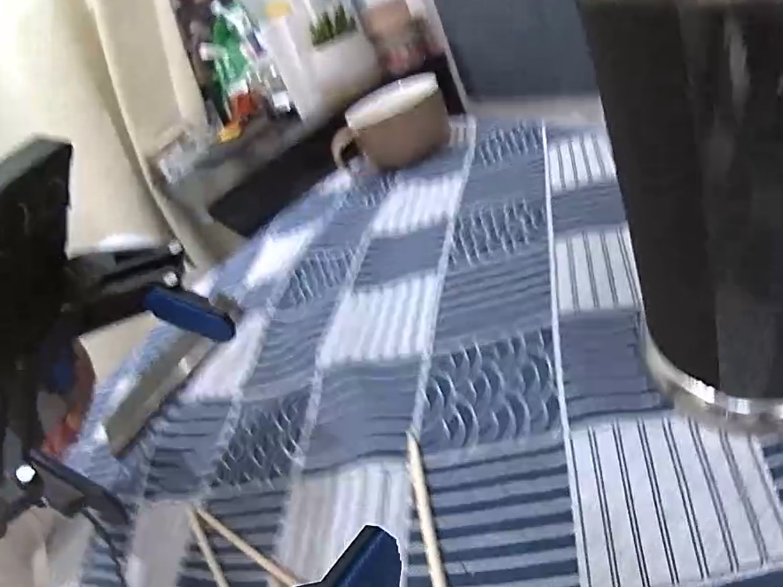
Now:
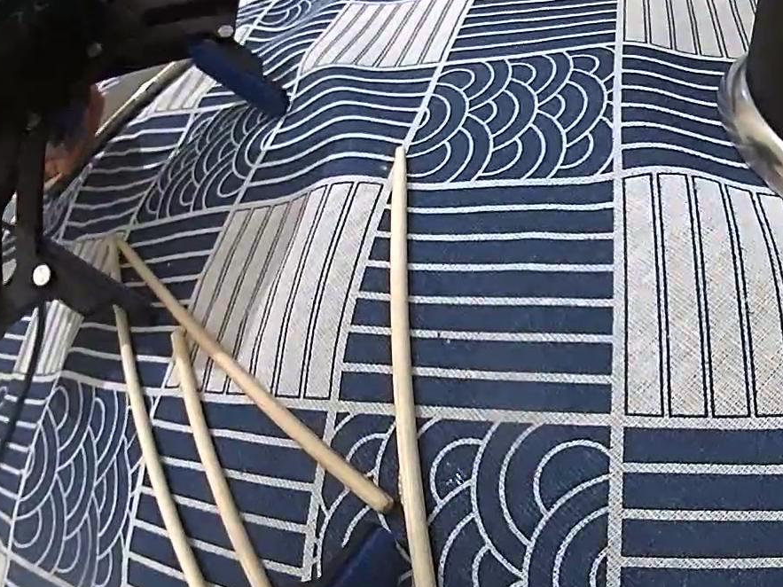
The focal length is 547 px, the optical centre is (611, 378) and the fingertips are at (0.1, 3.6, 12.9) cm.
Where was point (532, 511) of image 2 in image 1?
out of view
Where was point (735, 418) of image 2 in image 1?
out of view
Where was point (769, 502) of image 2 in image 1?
out of view
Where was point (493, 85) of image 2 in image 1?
[470, 371]
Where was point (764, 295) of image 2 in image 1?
[675, 499]
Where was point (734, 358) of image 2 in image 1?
[658, 548]
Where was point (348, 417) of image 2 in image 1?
out of view
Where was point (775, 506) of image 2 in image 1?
out of view
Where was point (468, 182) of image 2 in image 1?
[466, 458]
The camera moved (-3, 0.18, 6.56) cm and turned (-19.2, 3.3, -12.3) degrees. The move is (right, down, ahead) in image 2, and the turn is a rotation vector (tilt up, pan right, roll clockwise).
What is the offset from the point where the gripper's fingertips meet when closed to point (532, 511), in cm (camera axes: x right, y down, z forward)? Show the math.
Match in image 1: out of view, so can't triangulate
Depth ≈ 11.6 cm
Right of the camera = (x − centre x) × depth / focal length = (532 − 611) × 11.6 / 547 = -1.7 cm
Down from the camera = (y − centre y) × depth / focal length = (511 − 378) × 11.6 / 547 = 2.8 cm
From the fingertips = (right, down, depth) − fingertips = (-1.7, 2.8, 11.6) − (0.1, 3.6, 12.9) = (-1.8, -0.8, -1.3) cm
Between the fingers? maybe
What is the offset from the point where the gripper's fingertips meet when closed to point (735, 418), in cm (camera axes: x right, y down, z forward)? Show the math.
Match in image 1: out of view, so can't triangulate
Depth ≈ 12.3 cm
Right of the camera = (x − centre x) × depth / focal length = (735 − 611) × 12.3 / 547 = 2.8 cm
Down from the camera = (y − centre y) × depth / focal length = (418 − 378) × 12.3 / 547 = 0.9 cm
From the fingertips = (right, down, depth) − fingertips = (2.8, 0.9, 12.3) − (0.1, 3.6, 12.9) = (2.7, -2.7, -0.6) cm
Between the fingers? no
